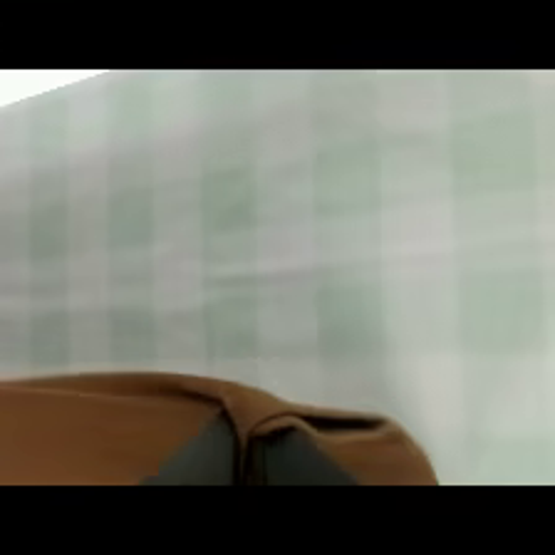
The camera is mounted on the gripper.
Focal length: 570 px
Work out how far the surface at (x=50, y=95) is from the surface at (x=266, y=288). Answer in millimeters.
246

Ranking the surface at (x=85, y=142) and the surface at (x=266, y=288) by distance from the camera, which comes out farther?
surface at (x=85, y=142)

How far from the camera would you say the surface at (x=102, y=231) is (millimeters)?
423

